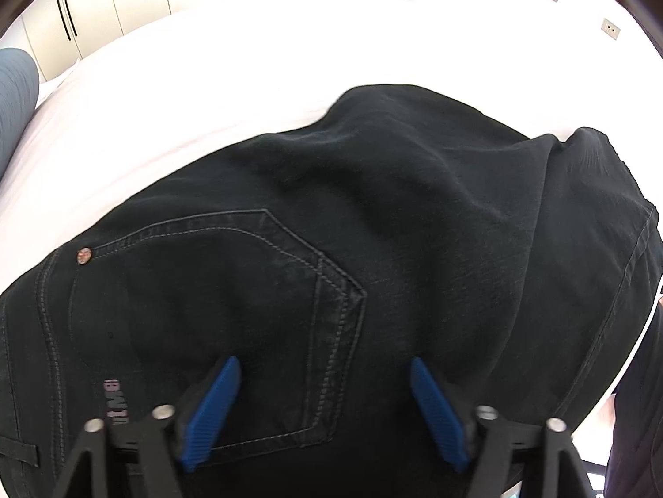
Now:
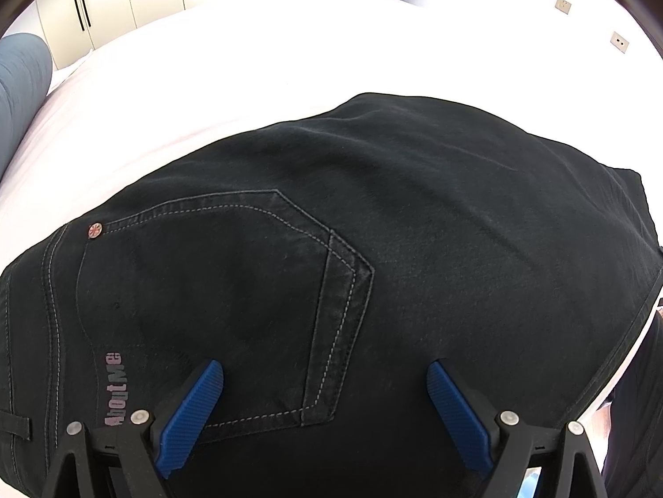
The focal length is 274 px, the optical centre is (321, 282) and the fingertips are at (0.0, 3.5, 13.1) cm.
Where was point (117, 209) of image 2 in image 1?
[106, 232]
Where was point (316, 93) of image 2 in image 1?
[304, 96]
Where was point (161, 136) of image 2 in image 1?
[149, 149]
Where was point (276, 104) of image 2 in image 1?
[267, 111]
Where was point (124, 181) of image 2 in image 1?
[112, 201]
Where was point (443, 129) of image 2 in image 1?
[433, 129]
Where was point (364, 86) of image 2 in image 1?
[352, 82]
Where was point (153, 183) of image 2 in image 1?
[140, 203]
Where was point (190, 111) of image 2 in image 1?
[179, 120]
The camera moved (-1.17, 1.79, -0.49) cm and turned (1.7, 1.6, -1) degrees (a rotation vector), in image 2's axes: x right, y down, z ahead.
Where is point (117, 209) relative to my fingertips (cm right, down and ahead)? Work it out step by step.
In image 1: (106, 232)
Lens distortion: too large to triangulate
Estimated depth: about 13.8 cm
Right of the camera: about -13.4 cm
Down from the camera: about -4.8 cm
Offset = (right, down, depth) - fingertips = (-13.4, -4.8, 13.8) - (0.0, 3.5, 13.1) = (-13.4, -8.3, 0.7) cm
Is that point where the fingertips would close? no
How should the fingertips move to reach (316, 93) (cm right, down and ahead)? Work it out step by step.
In image 1: (304, 96)
Lens distortion: too large to triangulate
Estimated depth: about 21.8 cm
Right of the camera: about -0.5 cm
Down from the camera: about -18.1 cm
Offset = (right, down, depth) - fingertips = (-0.5, -18.1, 21.8) - (0.0, 3.5, 13.1) = (-0.5, -21.6, 8.7) cm
Is that point where the fingertips would close? no
